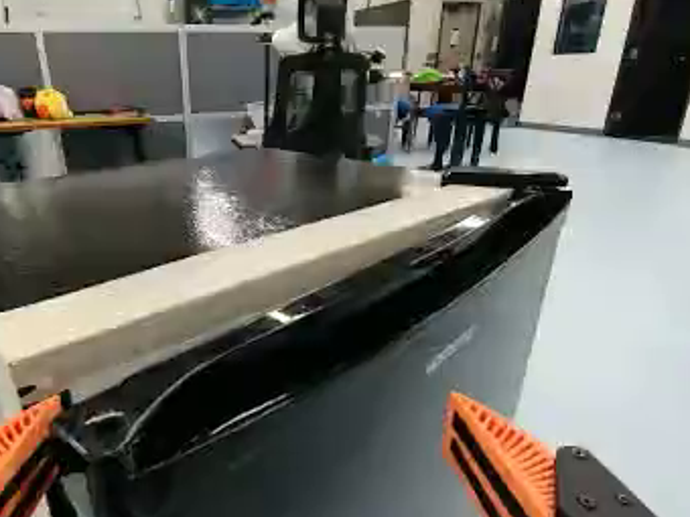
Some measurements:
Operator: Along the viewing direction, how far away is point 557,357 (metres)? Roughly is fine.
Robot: 1.77
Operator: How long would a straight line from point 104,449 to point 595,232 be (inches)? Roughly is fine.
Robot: 134
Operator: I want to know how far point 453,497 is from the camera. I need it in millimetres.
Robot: 448
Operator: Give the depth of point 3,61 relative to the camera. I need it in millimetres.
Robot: 2280
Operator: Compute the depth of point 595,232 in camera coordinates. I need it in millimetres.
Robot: 3183
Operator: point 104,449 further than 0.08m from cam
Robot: Yep.
